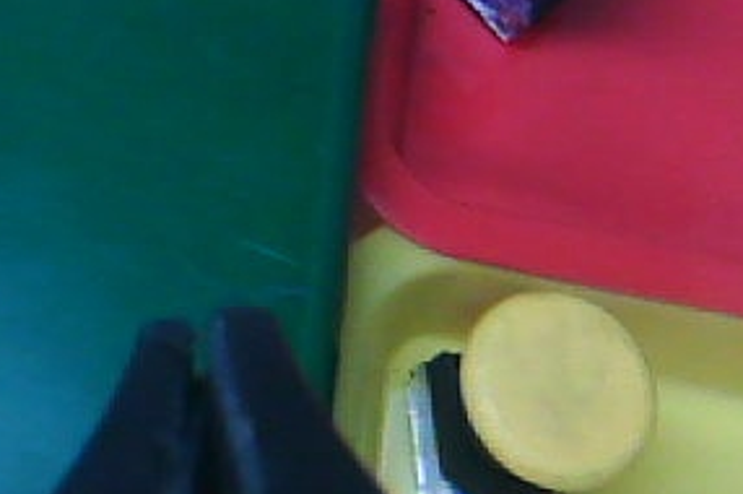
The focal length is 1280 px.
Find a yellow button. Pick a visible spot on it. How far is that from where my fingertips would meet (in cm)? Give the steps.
Where the fingertips would meet: pixel (232, 419), depth ≈ 11.7 cm
Yellow button: pixel (557, 378), depth ≈ 24.8 cm
Forward = object depth − fingertip depth = 24.8 − 11.7 = 13.1 cm
Right of the fingertips ≈ 6.6 cm
Down from the fingertips ≈ 2.8 cm
Total distance = √(forward² + right² + down²) = √(13.1² + 6.6² + 2.8²) = 14.9 cm
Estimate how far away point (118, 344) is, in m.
0.253
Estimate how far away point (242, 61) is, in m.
0.281
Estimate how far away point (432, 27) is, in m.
0.360
